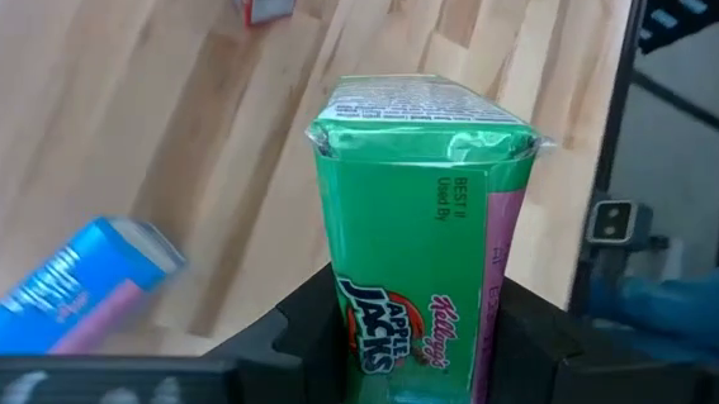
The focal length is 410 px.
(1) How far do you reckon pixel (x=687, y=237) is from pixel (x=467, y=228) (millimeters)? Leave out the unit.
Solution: 2053
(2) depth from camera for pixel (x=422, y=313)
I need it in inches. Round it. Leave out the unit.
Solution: 3
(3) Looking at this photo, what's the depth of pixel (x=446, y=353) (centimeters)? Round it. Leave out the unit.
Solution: 8
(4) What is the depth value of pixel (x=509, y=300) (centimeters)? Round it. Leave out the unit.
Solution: 8
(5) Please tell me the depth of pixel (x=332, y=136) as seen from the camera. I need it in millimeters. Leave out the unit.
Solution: 67
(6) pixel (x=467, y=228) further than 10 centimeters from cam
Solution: No
